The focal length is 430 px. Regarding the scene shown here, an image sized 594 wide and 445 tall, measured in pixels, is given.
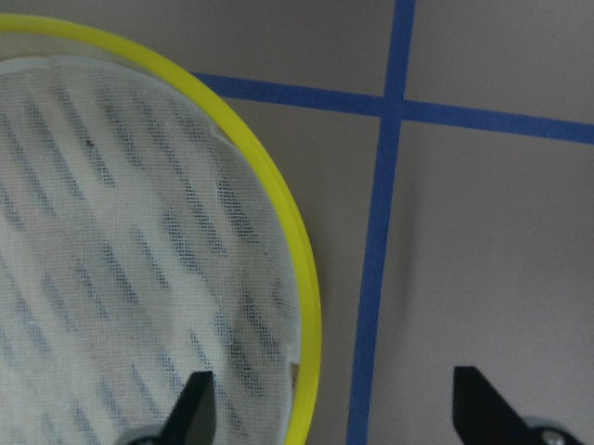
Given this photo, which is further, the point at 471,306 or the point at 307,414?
the point at 471,306

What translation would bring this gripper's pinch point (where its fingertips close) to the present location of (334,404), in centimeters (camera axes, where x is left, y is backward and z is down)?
(-0.4, -4.3, 2.7)

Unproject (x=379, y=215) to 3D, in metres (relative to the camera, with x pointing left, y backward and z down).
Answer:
(-0.036, -0.205, -0.002)

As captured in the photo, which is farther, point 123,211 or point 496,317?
point 496,317

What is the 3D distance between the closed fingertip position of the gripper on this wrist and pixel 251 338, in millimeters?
40

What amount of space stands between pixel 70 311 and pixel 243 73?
132 millimetres

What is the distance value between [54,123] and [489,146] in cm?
19.7

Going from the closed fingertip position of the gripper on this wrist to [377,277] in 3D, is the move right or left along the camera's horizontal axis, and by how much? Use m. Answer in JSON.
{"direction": "right", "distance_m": 0.025}

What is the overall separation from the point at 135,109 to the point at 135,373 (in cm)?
11.2

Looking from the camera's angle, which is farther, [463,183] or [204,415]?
[463,183]

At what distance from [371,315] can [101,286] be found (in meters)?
0.122

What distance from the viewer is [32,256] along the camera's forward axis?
18.3cm

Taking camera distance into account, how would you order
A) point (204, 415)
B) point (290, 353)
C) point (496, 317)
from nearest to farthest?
point (204, 415) < point (290, 353) < point (496, 317)

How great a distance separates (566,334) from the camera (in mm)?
204

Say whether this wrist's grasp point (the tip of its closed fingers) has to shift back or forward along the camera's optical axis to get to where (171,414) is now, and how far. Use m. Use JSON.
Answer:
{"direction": "back", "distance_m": 0.048}

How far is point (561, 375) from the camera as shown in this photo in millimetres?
204

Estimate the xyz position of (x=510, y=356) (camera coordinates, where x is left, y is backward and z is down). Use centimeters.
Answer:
(-9.9, -20.4, 6.5)

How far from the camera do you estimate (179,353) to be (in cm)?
18.2

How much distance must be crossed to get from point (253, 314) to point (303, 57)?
0.403ft

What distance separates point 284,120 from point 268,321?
94 mm

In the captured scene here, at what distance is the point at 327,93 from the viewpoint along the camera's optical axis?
0.206 m

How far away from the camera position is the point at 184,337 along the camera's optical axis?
182 millimetres

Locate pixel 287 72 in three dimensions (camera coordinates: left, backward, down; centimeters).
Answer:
(0.7, -20.6, -7.1)

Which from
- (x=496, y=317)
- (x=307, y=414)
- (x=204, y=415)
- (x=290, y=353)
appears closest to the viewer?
(x=204, y=415)

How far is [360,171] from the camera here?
0.205 metres

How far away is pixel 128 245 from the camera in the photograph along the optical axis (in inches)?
7.22

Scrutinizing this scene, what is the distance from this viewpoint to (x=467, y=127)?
20.6cm
